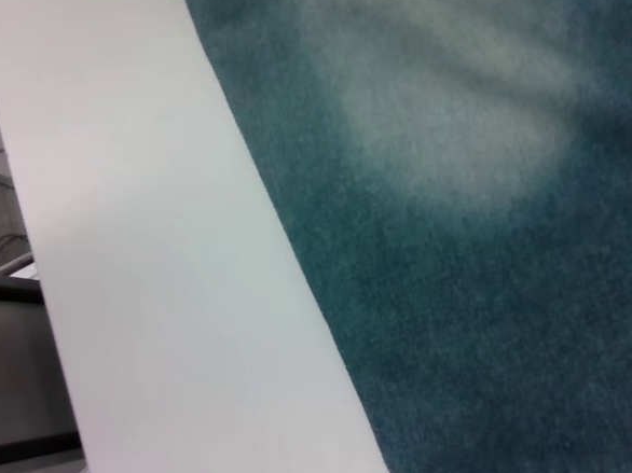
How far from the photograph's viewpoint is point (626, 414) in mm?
193

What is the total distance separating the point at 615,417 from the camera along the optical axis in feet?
0.636

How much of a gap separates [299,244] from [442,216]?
0.052 metres

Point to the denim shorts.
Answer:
(477, 217)

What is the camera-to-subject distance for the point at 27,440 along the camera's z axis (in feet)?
1.859

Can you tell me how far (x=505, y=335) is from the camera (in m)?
0.208

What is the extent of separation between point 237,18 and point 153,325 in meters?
0.125

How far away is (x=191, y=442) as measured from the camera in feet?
0.787

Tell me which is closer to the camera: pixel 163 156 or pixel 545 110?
pixel 545 110

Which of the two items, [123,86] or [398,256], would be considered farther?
[123,86]

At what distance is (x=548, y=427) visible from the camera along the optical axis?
20.0 cm

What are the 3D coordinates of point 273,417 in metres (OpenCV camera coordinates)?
(-0.015, 0.064, 0.231)

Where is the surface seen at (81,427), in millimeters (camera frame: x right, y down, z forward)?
(-91, 74, 257)

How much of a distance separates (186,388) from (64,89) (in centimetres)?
14.2

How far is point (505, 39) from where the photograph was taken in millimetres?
222

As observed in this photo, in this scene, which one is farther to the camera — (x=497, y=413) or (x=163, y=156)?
(x=163, y=156)

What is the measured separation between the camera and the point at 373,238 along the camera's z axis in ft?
0.745

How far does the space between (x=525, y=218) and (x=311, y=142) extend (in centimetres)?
8.1
